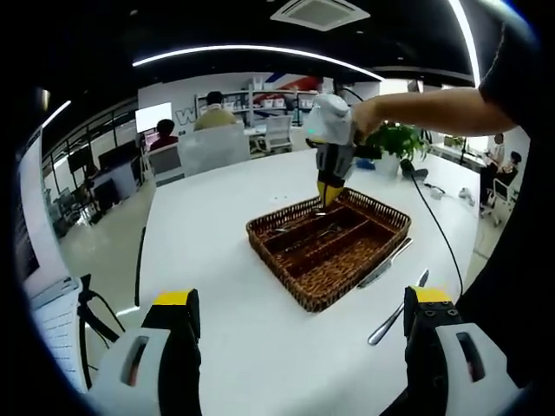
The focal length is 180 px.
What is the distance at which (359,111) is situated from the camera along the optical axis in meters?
0.257

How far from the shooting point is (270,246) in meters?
0.381

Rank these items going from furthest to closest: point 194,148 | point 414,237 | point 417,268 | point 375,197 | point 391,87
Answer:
point 391,87 → point 194,148 → point 375,197 → point 414,237 → point 417,268

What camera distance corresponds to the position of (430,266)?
1.076ft

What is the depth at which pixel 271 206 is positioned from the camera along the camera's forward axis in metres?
0.582

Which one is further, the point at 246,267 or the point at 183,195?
the point at 183,195

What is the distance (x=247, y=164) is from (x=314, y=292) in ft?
2.990

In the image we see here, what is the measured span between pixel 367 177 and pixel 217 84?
4986 mm

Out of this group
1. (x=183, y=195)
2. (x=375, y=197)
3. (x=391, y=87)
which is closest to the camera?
(x=375, y=197)

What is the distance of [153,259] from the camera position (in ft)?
1.186

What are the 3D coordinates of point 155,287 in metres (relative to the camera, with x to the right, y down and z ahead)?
(-0.304, 0.161, 0.290)

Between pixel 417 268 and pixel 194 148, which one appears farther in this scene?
pixel 194 148

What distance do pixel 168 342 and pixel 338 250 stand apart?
0.368 meters

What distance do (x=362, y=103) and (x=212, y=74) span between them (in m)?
5.273

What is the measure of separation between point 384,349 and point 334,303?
0.124 m

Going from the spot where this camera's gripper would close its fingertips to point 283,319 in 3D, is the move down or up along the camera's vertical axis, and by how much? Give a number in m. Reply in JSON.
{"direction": "down", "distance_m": 0.122}

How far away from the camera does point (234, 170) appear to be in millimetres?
946

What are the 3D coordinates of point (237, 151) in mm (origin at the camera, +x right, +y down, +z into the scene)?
(-379, -411, 1117)

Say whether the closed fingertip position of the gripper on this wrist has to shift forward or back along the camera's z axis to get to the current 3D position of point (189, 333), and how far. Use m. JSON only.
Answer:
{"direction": "back", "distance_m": 0.062}

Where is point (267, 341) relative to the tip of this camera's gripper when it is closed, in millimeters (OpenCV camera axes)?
(-39, 144, 102)

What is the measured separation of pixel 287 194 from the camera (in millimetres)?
657

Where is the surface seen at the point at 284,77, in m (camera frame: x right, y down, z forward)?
(-0.313, -3.949, 4.244)

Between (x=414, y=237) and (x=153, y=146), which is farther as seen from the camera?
(x=153, y=146)

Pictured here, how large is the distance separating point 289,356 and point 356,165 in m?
0.939

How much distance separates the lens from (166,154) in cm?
149.1

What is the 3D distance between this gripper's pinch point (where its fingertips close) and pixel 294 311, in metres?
0.189

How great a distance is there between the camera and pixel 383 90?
4.304m
